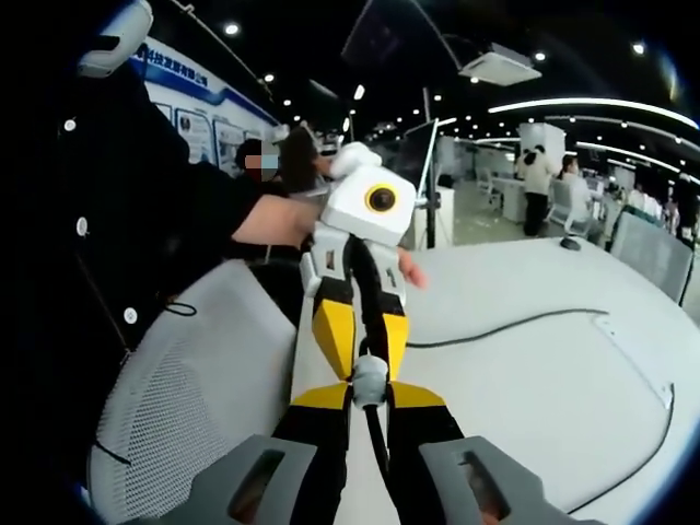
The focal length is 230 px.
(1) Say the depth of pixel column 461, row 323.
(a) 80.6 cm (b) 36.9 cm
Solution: (b)
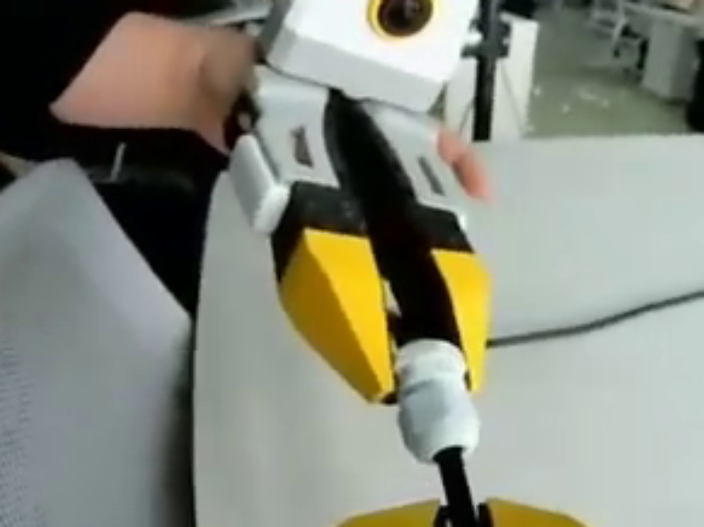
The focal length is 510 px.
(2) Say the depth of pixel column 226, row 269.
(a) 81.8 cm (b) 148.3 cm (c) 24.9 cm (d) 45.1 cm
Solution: (d)
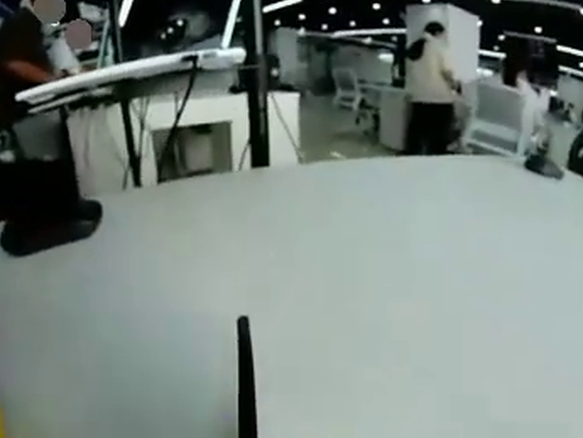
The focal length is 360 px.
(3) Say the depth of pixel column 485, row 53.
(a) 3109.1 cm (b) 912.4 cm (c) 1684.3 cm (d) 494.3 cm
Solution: (d)
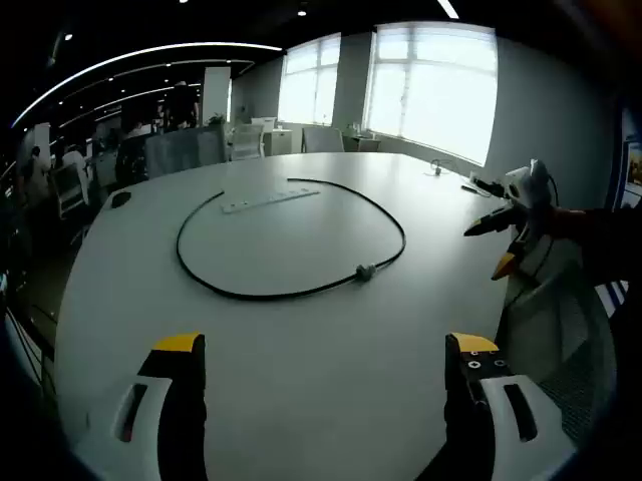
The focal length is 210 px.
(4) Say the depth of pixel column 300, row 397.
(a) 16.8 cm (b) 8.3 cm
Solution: (a)
